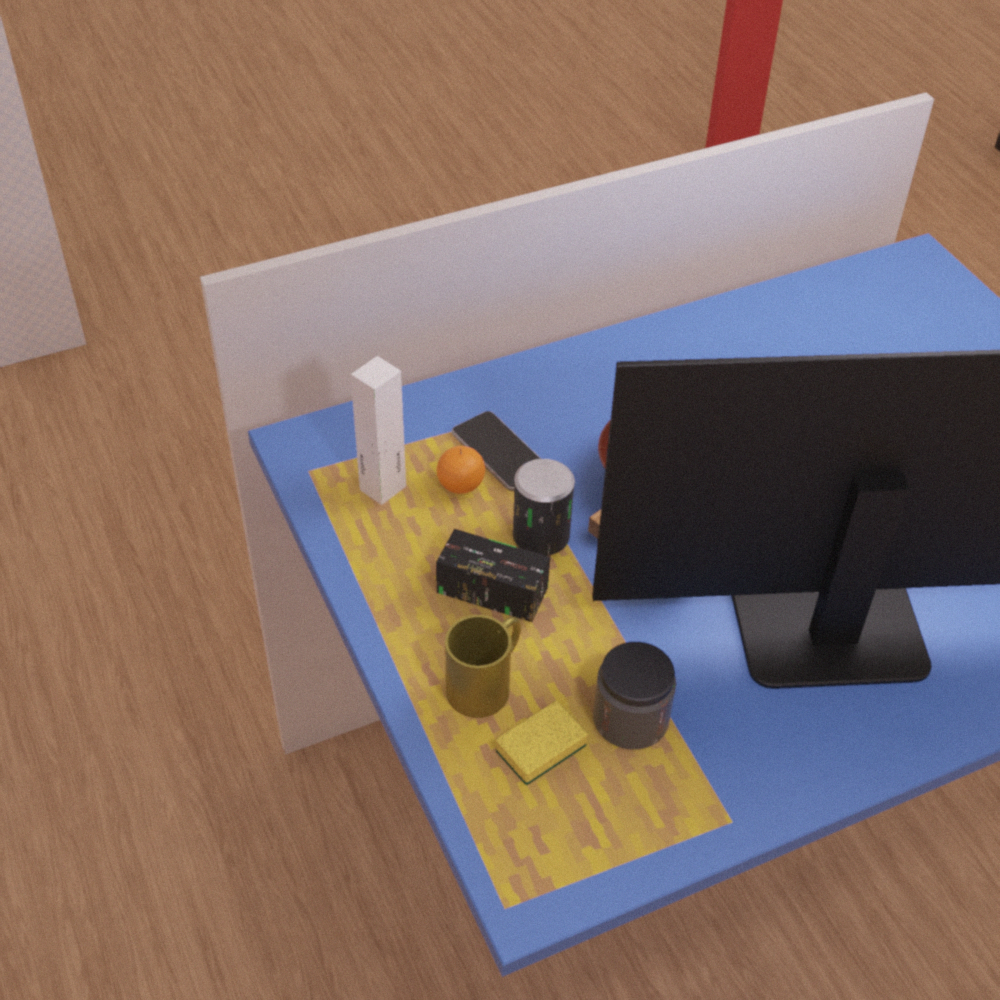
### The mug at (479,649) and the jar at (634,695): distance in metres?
Approx. 0.21 metres

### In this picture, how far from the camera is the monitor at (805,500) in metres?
Approx. 1.52 metres

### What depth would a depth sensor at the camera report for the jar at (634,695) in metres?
Approx. 1.52 metres

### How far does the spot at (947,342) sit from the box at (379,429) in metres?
Approx. 0.90 metres

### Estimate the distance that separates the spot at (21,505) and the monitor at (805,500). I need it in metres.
Approx. 2.08 metres

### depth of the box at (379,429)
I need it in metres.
Approx. 1.74 metres

